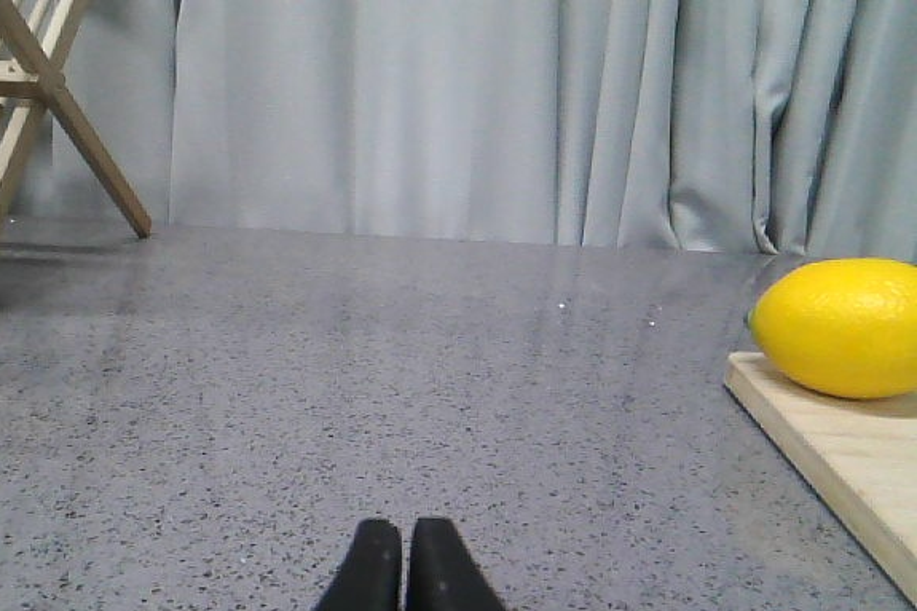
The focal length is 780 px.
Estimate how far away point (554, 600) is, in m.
0.261
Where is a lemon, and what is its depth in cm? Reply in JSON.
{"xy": [838, 323], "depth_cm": 35.6}
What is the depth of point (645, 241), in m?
0.754
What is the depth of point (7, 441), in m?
0.351
